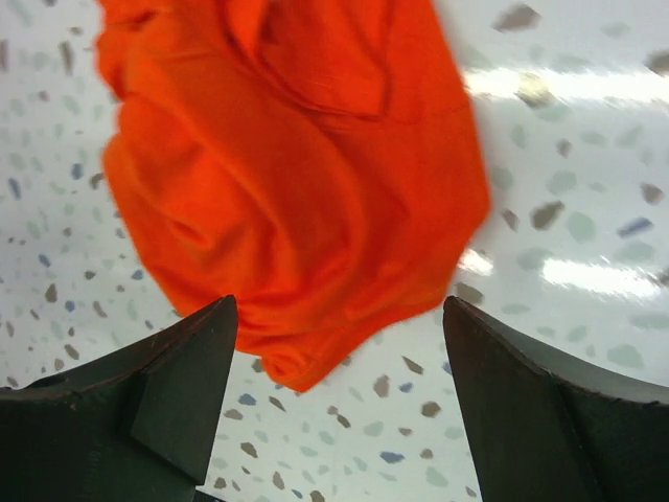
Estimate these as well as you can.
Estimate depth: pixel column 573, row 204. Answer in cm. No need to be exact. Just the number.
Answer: 23
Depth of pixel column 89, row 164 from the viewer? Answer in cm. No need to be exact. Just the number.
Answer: 35
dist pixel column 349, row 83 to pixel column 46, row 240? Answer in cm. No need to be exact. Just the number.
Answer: 34
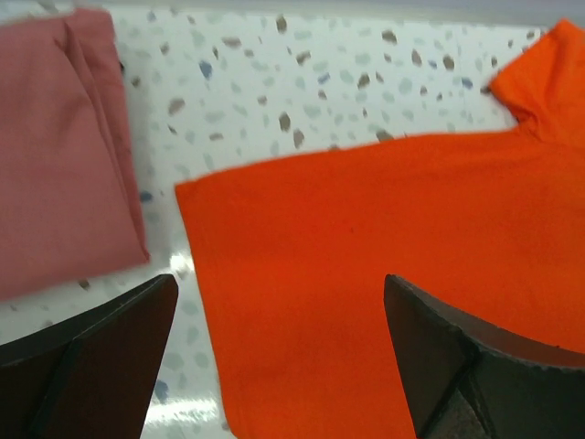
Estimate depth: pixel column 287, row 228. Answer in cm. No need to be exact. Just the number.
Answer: 36
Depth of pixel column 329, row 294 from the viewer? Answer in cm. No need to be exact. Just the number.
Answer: 36
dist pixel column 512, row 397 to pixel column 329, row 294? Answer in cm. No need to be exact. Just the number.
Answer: 30
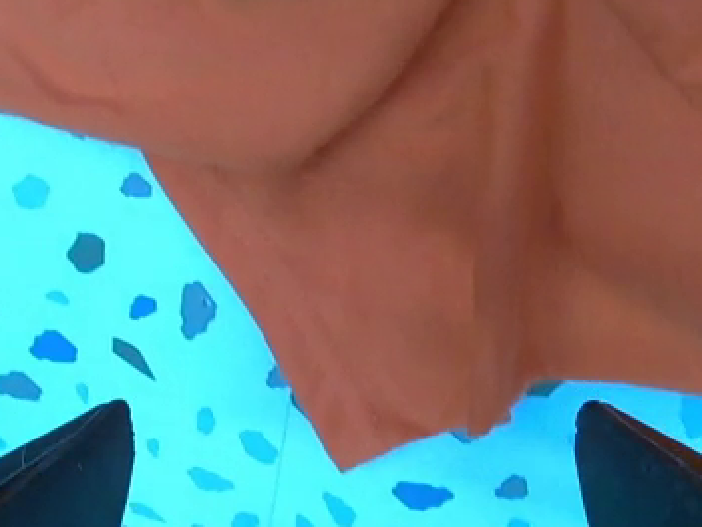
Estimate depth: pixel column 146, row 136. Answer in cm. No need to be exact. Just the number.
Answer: 23
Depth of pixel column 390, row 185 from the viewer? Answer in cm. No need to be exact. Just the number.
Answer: 21
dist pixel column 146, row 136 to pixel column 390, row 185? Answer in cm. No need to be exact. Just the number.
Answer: 7
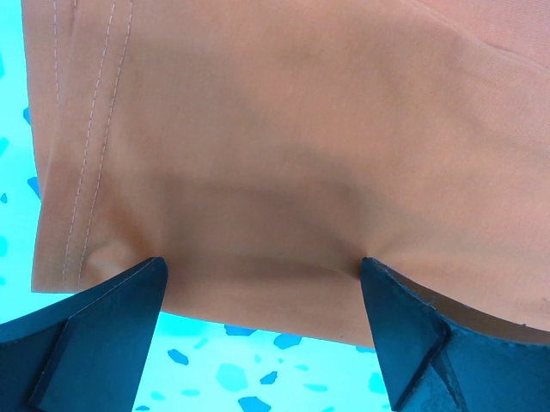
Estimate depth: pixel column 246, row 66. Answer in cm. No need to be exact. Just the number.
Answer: 12
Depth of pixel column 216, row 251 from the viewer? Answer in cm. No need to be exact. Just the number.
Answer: 15
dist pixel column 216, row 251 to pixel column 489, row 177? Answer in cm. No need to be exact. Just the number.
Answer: 12
